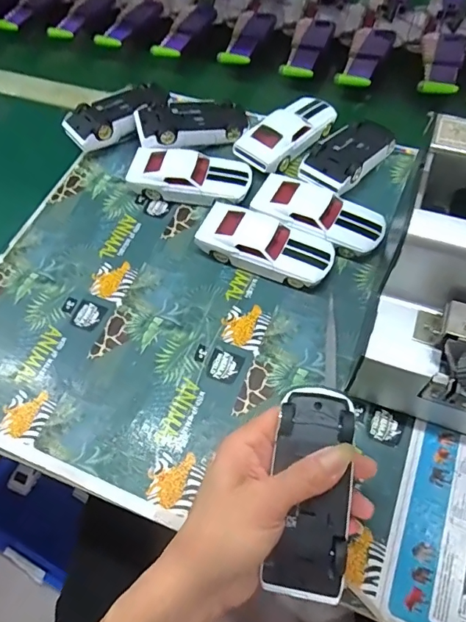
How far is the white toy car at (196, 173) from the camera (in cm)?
48.5
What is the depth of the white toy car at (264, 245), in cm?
43.5
